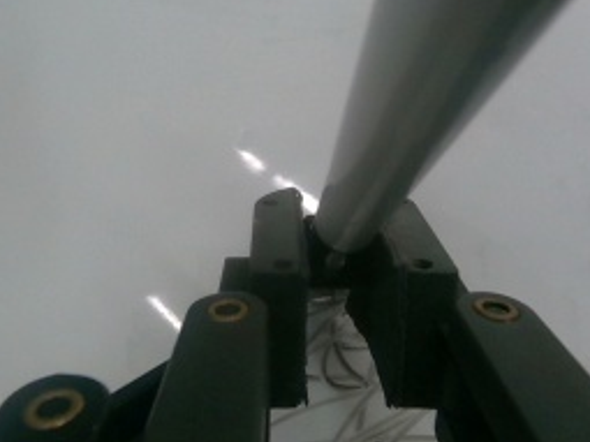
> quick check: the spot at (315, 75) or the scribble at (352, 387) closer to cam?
The scribble at (352, 387), I think.
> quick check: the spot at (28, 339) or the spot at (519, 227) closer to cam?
The spot at (519, 227), I think.
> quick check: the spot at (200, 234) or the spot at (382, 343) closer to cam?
The spot at (382, 343), I think.
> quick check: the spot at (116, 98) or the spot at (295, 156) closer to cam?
The spot at (295, 156), I think.
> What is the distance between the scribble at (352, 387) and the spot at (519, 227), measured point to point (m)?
Roughly 0.053 m.
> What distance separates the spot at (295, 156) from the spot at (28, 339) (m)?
I get 0.091 m.
